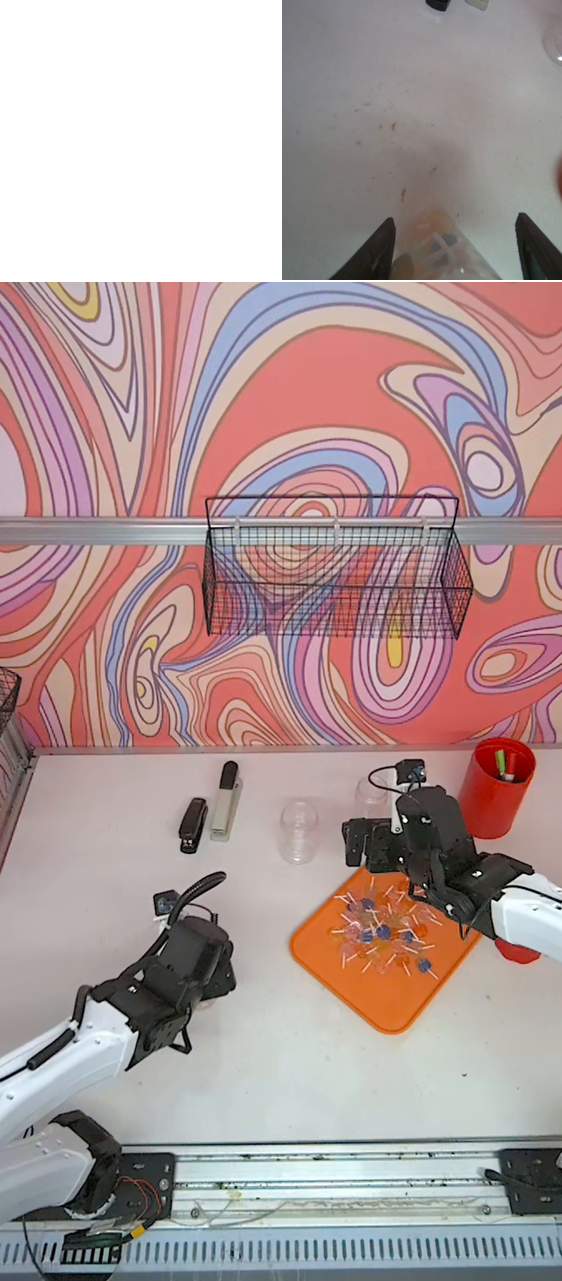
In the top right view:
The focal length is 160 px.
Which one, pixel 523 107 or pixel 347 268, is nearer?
pixel 347 268

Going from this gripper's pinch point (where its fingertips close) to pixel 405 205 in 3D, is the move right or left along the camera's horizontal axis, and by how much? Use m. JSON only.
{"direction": "left", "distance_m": 0.031}

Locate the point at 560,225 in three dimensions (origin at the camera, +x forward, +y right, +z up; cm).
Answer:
(14.5, 14.9, -8.6)

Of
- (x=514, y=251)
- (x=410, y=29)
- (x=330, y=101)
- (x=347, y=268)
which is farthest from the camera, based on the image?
(x=410, y=29)

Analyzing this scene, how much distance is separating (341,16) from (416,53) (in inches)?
3.59

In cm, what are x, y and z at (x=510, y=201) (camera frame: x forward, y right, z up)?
(15.1, 9.3, -6.0)

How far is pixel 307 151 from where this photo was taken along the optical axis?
160 millimetres

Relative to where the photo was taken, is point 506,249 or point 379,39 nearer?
point 506,249

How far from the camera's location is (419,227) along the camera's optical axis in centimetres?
14.6

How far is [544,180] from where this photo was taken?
156 mm

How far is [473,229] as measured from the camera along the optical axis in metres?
0.14

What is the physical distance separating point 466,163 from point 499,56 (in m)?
0.14

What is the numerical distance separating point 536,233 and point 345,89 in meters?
0.19

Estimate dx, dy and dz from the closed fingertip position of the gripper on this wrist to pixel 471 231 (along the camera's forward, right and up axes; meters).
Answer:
(0.050, 0.031, -0.033)

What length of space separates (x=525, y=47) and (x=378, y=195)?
0.832ft

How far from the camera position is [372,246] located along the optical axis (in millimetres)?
76

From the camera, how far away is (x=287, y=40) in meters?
0.19

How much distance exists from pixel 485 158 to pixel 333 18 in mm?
223

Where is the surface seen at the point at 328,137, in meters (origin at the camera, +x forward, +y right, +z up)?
(0.163, -0.084, 0.002)

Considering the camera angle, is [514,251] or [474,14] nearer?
[514,251]

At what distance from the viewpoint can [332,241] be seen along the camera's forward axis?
0.473 feet

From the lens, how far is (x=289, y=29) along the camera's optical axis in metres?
0.19

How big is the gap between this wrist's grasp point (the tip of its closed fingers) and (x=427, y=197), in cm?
5.8

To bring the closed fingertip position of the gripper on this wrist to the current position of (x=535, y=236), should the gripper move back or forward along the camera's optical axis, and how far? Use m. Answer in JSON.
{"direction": "back", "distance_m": 0.027}

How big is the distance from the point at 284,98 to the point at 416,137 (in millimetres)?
125

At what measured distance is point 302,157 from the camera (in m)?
0.16

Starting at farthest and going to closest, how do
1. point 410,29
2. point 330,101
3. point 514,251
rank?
point 410,29 > point 330,101 > point 514,251
